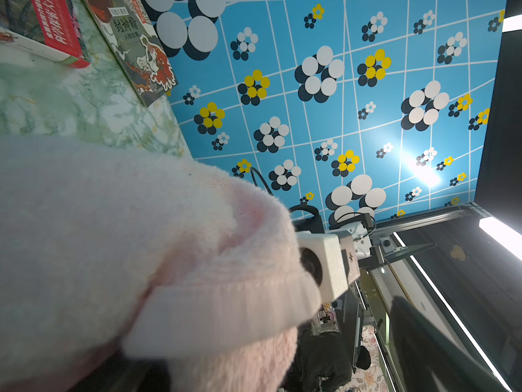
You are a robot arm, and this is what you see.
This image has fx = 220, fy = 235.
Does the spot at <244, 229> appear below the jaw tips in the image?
no
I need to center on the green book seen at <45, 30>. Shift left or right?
left
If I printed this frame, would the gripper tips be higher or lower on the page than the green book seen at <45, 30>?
lower
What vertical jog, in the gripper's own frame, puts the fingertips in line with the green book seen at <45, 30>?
up: 125 millimetres
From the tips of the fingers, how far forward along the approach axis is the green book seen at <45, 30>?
261 millimetres
